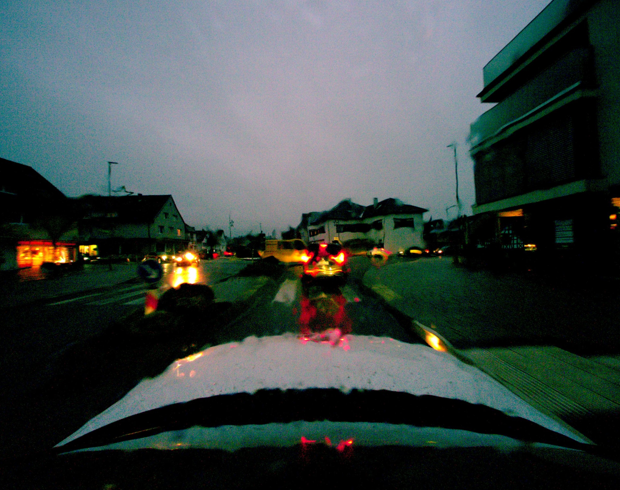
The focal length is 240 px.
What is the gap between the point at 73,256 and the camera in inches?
1122

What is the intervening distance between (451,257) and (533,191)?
715 cm

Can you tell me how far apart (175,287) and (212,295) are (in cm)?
139

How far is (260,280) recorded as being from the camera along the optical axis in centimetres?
1045

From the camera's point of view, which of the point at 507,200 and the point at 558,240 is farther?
the point at 507,200

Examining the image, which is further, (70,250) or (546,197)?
(70,250)

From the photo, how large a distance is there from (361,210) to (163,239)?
39.7 m

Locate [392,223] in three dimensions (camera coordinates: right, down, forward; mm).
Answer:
(14773, -3804, 42013)

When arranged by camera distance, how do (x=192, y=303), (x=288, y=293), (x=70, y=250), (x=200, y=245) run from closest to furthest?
(x=192, y=303) < (x=288, y=293) < (x=70, y=250) < (x=200, y=245)

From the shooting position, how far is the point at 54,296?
300 inches

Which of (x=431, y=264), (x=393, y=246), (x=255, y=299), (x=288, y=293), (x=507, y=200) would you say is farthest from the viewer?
(x=393, y=246)

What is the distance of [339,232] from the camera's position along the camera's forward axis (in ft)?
159

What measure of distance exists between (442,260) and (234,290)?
1523 cm

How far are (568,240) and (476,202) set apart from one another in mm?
4367

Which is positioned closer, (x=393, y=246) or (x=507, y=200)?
(x=507, y=200)

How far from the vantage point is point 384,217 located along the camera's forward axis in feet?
138

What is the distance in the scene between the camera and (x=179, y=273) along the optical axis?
13.7 feet

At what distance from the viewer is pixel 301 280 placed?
9267 mm

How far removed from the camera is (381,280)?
385 inches

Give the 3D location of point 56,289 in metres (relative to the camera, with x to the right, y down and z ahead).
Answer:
(-9.67, 1.66, 9.17)

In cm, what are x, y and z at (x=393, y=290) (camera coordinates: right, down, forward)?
(271, 144, 765)

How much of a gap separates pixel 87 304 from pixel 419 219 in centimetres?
4450

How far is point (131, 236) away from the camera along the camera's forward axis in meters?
41.9
